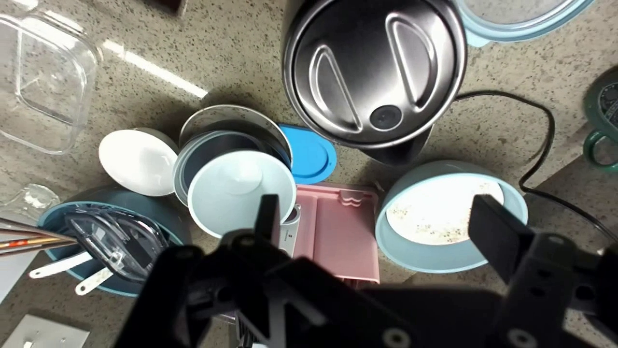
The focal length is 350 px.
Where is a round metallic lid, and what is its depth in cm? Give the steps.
Pixel: (376, 66)
Opposite edges: (284, 74), (463, 74)
Apparent size = 463 - 284 = 179 px
Real size ≈ 11.9 cm
Depth = focal length * real size / apparent size = 350 * 11.9 / 179 = 23.3 cm
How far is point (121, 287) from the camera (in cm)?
67.5
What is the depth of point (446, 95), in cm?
24.3
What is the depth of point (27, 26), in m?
0.476
